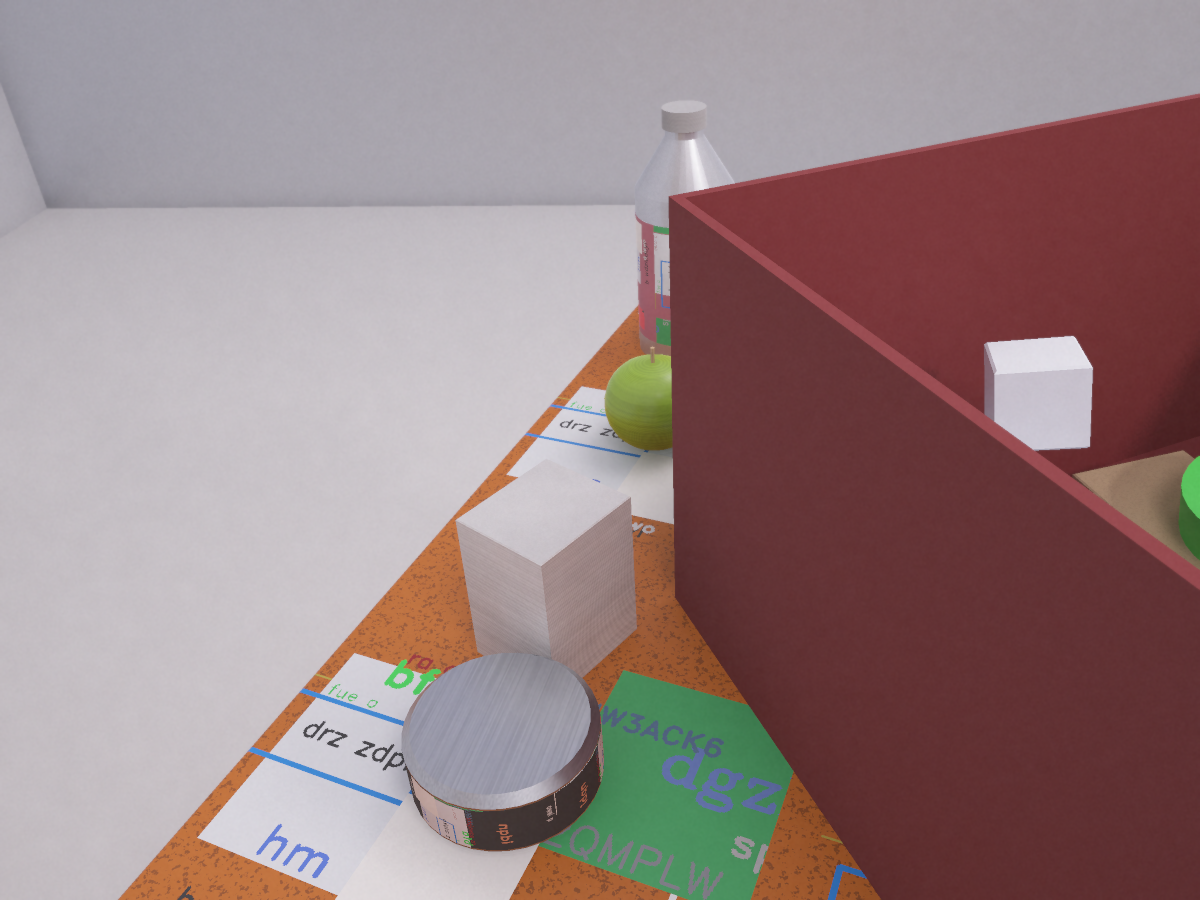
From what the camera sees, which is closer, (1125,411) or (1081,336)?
(1081,336)

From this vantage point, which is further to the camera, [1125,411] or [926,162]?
[1125,411]

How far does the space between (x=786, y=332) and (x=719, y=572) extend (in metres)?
0.153

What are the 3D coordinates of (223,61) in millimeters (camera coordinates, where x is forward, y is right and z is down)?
(3221, -1190, -1228)

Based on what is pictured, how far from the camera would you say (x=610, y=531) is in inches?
18.54

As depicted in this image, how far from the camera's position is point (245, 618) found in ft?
5.795

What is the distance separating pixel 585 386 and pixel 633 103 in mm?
2614

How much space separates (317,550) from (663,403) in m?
1.429

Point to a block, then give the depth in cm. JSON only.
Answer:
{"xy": [551, 568], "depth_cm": 44.4}

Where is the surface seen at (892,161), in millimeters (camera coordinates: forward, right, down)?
(444, 127, -126)

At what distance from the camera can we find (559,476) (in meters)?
0.491

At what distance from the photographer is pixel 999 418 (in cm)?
44.6

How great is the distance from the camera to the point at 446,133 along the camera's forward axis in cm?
326.0

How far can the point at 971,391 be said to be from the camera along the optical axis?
21.10 inches

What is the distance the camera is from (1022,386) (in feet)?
1.435

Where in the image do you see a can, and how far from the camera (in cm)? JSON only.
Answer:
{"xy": [504, 751], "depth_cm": 41.8}

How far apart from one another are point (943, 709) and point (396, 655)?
290mm

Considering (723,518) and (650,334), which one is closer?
(723,518)

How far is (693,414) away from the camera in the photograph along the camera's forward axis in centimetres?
45.1
